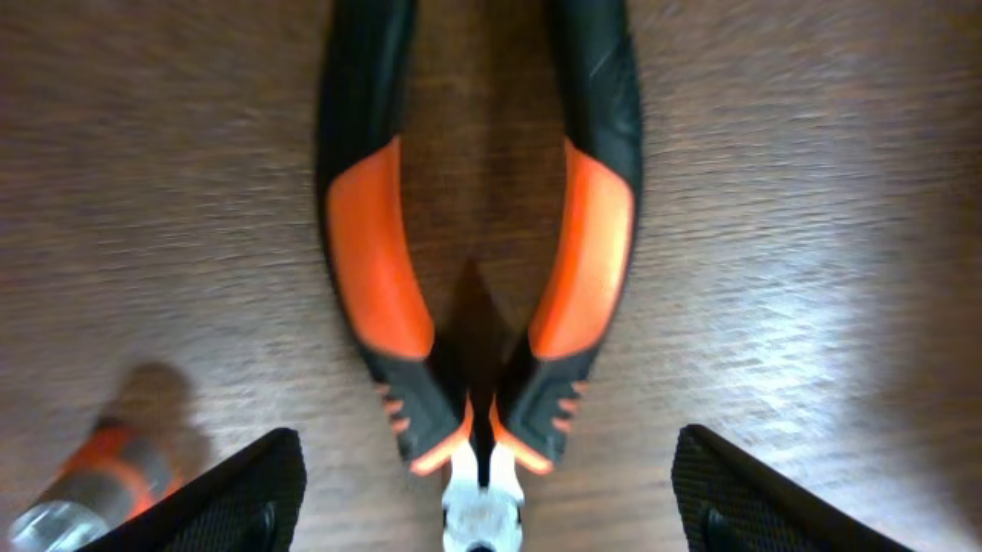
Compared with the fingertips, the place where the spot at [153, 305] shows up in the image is higher.
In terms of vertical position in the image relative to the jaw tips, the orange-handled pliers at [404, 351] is further up.
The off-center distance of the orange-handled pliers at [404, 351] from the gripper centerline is 15 millimeters left.
